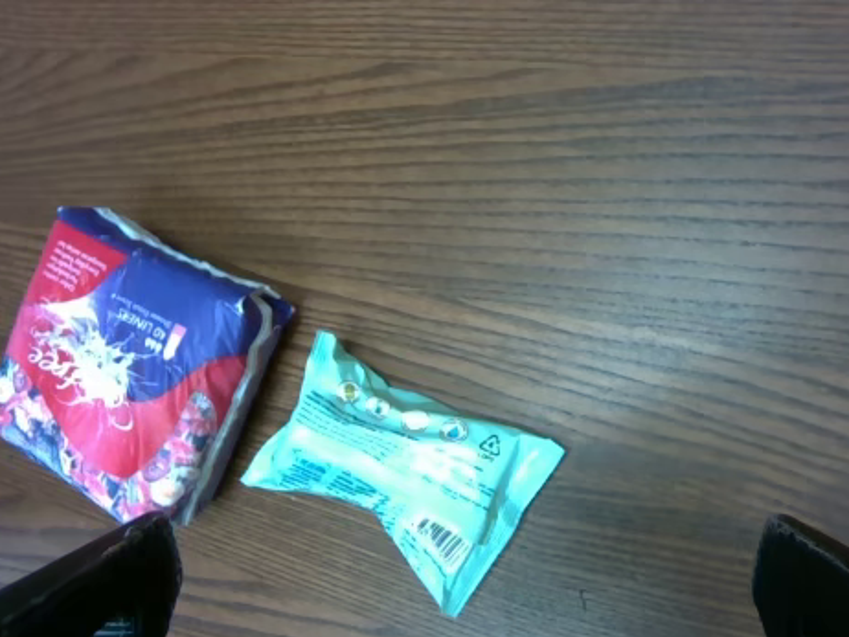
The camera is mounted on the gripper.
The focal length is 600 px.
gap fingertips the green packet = 174 millimeters
